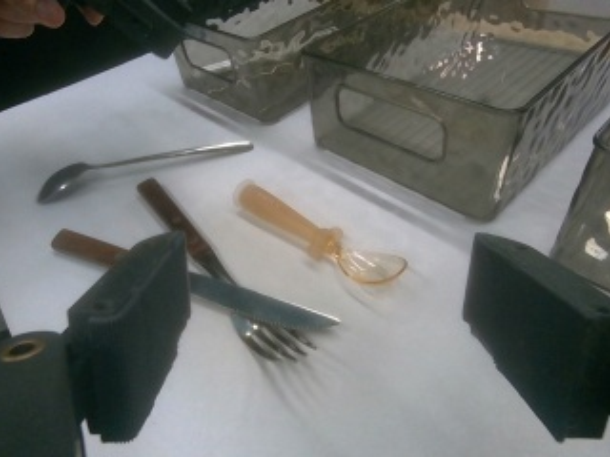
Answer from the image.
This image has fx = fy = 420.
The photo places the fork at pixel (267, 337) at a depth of 21.3 cm.
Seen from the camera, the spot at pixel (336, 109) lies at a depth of 28.9 cm.
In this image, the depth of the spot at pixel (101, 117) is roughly 41.6 cm.
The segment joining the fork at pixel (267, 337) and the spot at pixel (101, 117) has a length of 32.6 cm.
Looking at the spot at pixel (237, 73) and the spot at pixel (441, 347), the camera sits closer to the spot at pixel (441, 347).
